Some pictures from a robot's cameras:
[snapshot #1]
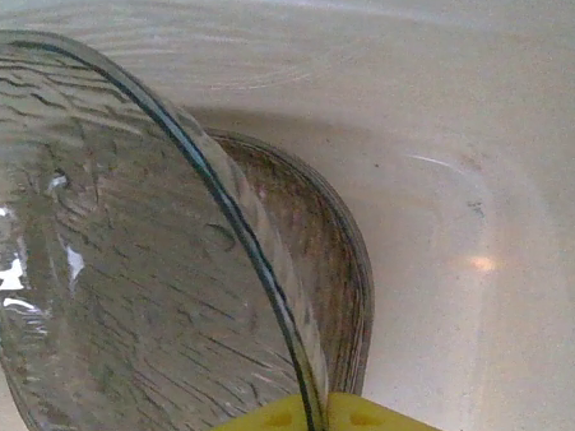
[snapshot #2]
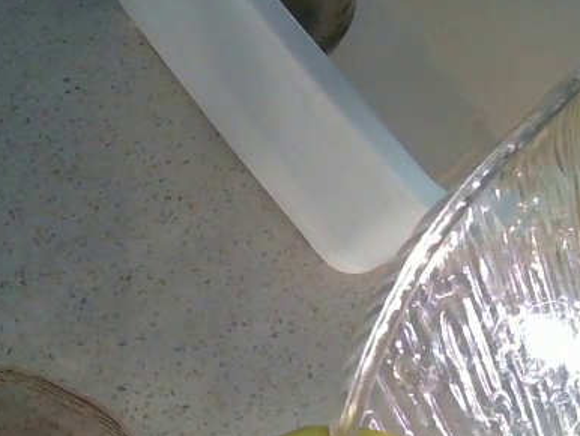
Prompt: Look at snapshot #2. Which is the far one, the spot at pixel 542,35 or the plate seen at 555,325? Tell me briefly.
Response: The spot at pixel 542,35 is farther.

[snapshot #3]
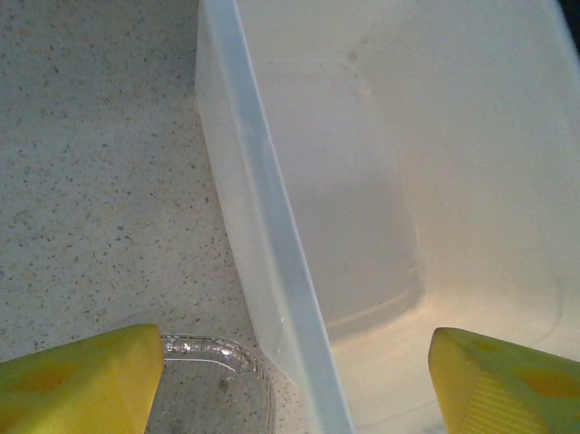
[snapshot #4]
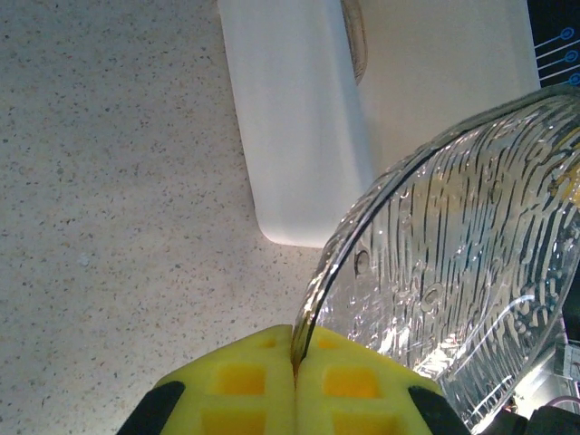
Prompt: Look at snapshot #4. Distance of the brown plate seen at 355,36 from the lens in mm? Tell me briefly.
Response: Around 412 mm.

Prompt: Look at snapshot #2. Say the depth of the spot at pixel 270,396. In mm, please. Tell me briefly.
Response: 362 mm, roughly.

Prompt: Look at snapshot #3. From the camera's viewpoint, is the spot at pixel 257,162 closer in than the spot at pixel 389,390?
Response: Yes.

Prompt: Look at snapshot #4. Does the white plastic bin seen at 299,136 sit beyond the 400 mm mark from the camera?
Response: No.

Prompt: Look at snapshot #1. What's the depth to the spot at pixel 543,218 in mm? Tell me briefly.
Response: It's about 184 mm away.

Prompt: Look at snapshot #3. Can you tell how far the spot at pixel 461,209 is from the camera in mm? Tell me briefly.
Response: Roughly 301 mm.

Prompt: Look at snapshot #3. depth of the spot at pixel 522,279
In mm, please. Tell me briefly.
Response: I'd estimate 269 mm.

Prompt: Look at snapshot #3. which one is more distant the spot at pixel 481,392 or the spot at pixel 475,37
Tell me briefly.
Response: The spot at pixel 475,37.

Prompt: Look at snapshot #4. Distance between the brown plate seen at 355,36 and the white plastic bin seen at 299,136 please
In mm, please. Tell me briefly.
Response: approx 240 mm

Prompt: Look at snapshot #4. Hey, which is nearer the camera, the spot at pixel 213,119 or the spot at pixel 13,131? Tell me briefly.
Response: The nearer one is the spot at pixel 13,131.

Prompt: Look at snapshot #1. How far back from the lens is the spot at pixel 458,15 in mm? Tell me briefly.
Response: The spot at pixel 458,15 sits about 187 mm away.

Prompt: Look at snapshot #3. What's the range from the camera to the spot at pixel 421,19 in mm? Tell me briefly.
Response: It's 276 mm away.

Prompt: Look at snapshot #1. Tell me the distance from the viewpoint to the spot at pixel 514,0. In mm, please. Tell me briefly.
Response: About 182 mm from the camera.

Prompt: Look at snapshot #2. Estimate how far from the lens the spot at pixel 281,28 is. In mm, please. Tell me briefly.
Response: Roughly 239 mm from the viewpoint.

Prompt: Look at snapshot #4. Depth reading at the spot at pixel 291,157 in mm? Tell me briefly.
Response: I'd estimate 261 mm.

